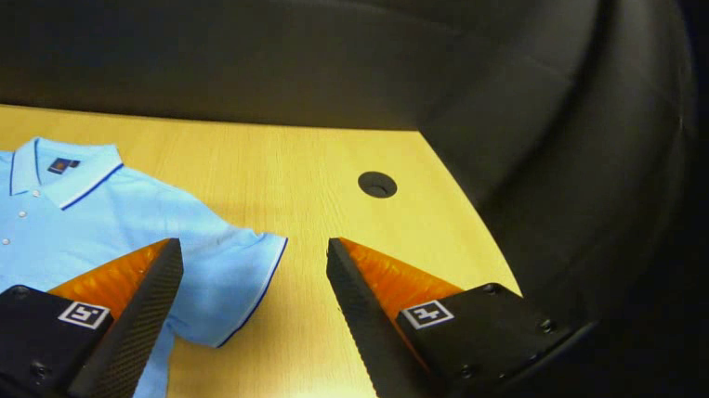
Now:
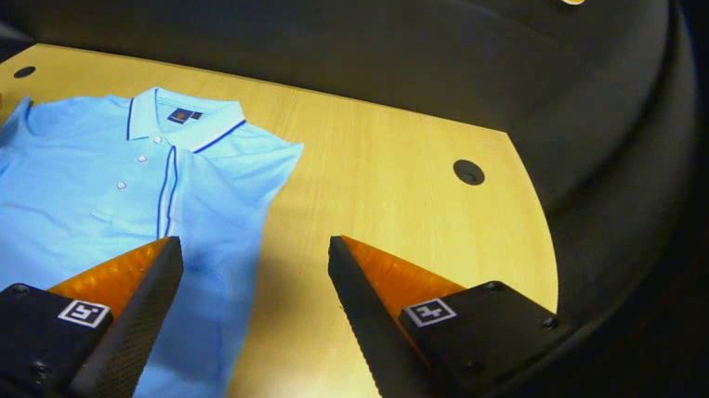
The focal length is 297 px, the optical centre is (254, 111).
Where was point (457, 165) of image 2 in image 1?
[363, 179]
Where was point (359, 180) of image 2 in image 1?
[248, 213]
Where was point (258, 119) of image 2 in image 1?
[138, 160]
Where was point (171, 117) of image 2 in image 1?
[51, 168]
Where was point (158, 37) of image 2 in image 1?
[36, 82]
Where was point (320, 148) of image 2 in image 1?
[202, 183]
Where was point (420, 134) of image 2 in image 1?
[318, 150]
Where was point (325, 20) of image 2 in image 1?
[188, 45]
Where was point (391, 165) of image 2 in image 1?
[285, 190]
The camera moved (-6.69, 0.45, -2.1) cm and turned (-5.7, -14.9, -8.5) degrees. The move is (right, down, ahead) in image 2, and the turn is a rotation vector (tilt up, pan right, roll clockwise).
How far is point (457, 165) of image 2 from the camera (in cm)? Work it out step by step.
In image 1: (363, 179)
Lens distortion: too large to triangulate
Estimated depth: about 35.3 cm
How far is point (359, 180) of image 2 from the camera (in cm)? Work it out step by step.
In image 1: (248, 213)
Lens distortion: too large to triangulate
Estimated depth: about 33.1 cm
